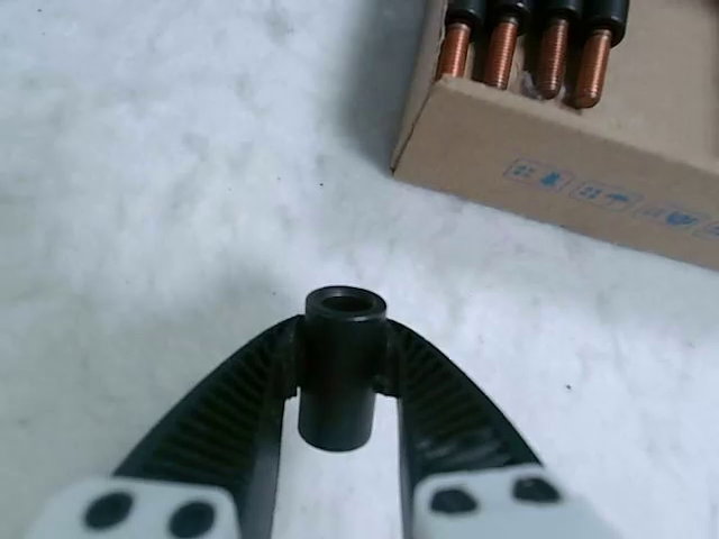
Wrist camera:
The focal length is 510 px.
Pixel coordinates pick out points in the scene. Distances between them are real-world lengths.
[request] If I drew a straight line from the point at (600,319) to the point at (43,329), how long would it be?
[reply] 17.5 cm
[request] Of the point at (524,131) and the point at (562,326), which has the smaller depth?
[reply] The point at (524,131)
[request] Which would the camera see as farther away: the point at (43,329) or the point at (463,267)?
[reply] The point at (463,267)
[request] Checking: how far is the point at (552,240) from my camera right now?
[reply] 18.1 cm
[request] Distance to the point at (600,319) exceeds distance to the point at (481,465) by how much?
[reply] 9.4 cm
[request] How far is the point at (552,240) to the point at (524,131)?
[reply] 5.6 cm
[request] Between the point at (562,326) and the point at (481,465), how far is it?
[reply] 10.4 cm
